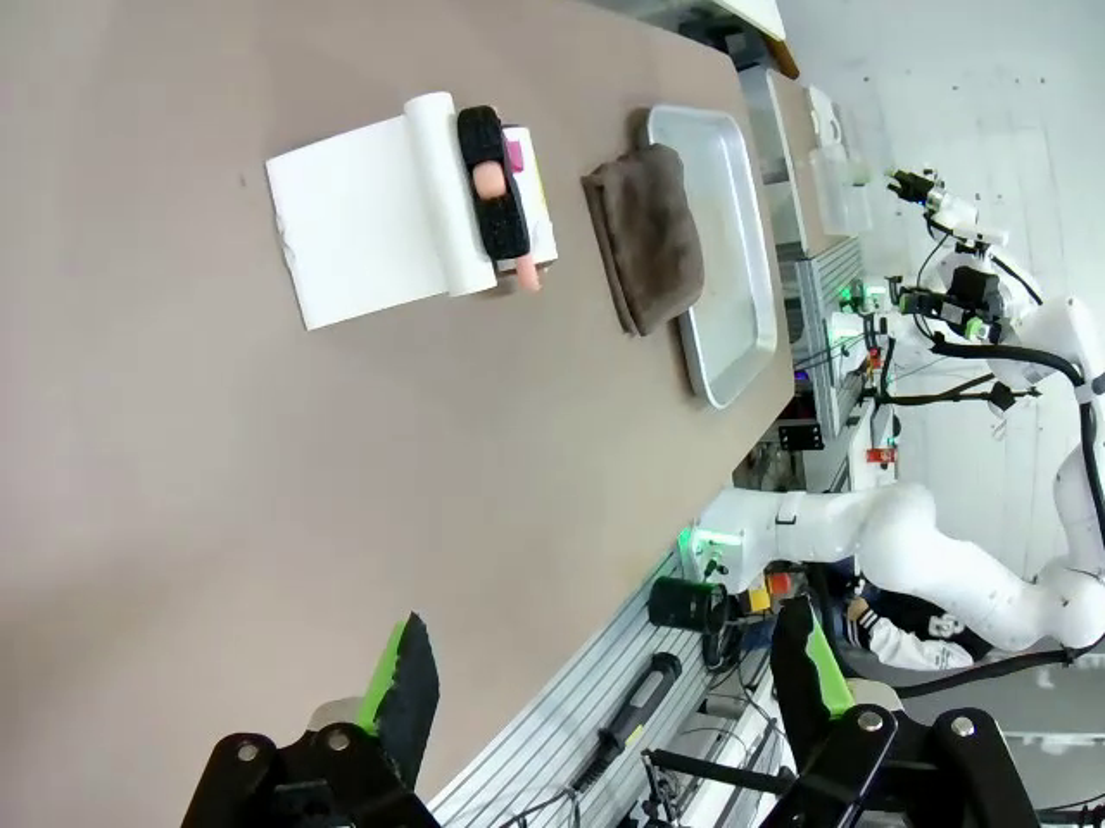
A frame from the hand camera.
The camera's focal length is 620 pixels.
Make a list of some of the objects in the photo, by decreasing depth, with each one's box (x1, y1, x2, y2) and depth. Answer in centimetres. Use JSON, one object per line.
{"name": "black handled tool", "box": [571, 652, 682, 794], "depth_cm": 89.8}
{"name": "white tray", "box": [646, 105, 779, 409], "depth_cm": 81.8}
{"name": "brown folded cloth", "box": [584, 145, 704, 335], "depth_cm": 59.8}
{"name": "white notebook", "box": [266, 91, 497, 329], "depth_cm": 31.0}

